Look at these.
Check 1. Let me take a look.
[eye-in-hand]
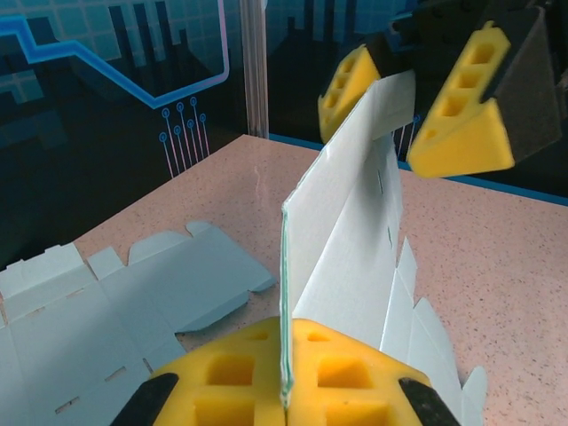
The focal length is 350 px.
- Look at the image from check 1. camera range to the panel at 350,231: 15.3 cm
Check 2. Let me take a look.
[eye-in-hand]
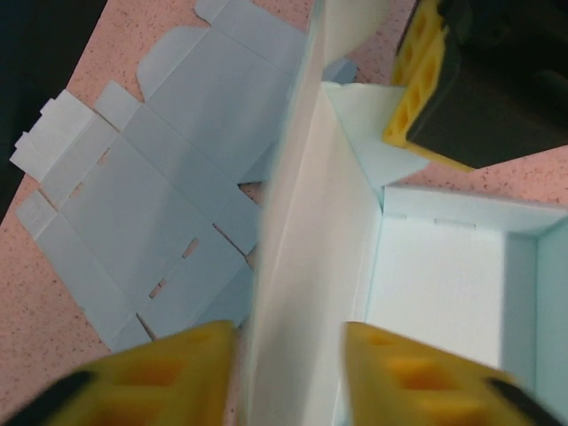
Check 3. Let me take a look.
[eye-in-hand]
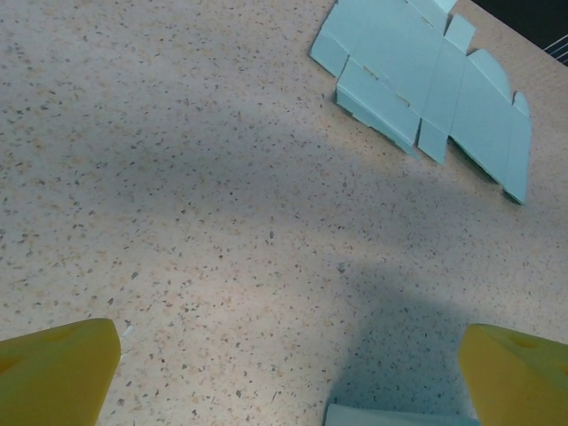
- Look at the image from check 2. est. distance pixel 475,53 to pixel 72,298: 36.0 cm
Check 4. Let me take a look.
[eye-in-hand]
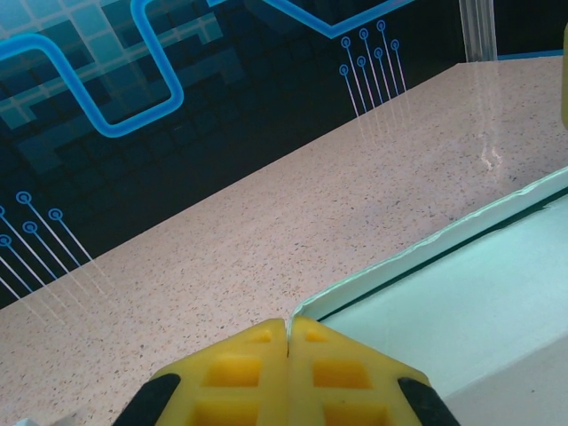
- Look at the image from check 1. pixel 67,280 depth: 45.2 cm
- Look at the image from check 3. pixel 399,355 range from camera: 27.6 cm
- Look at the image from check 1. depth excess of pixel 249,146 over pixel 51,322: 38.7 cm
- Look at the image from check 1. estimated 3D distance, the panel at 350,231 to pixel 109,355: 33.5 cm
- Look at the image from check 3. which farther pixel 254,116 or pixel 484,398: pixel 254,116
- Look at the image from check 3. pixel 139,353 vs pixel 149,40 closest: pixel 139,353
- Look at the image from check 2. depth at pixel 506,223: 22.0 cm
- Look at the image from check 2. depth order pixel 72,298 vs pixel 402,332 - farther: pixel 72,298
